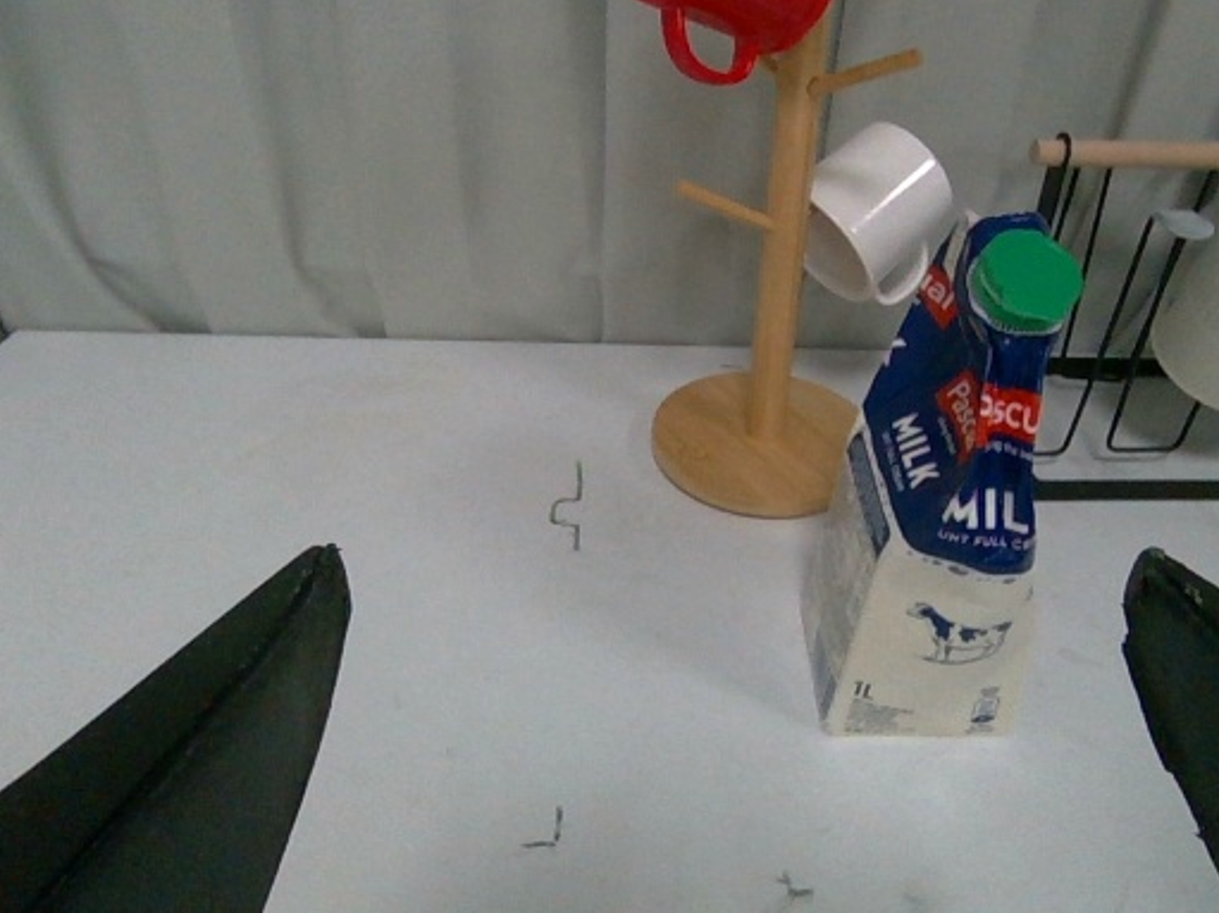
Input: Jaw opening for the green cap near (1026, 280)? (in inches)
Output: Approximately 1.2in.
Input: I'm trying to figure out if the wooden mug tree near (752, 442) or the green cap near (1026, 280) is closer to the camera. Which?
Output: The green cap.
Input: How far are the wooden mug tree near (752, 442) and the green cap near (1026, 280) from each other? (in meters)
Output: Approximately 0.256m.
